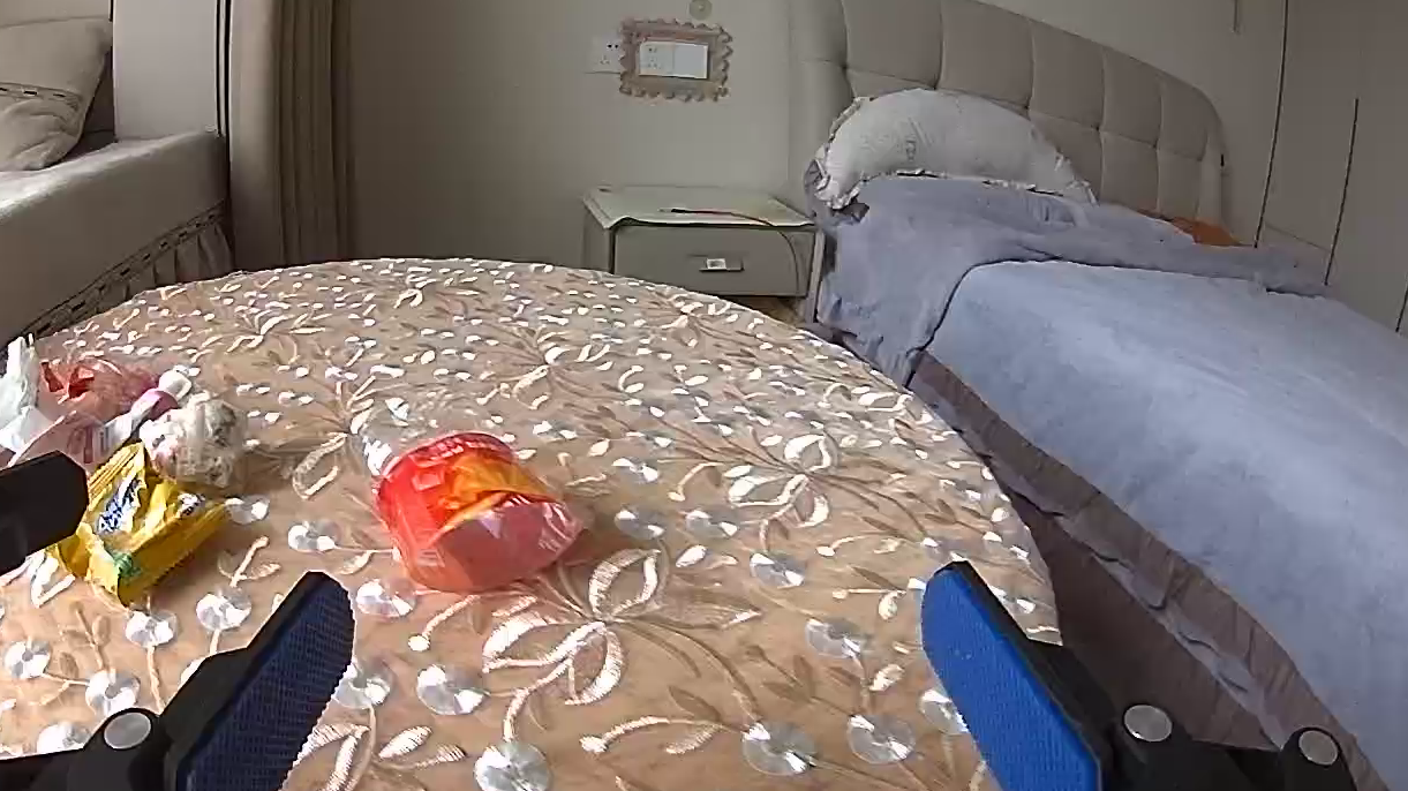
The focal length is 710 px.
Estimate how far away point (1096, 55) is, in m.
1.721
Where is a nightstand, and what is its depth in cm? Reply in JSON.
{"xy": [698, 238], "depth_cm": 143.4}
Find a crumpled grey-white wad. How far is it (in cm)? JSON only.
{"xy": [201, 441], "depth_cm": 30.6}
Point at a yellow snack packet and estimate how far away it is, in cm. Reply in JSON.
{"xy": [137, 515], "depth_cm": 27.4}
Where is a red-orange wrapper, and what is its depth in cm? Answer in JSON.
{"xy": [472, 509], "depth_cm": 26.2}
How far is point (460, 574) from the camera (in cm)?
26.7
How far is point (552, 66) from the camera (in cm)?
154.9
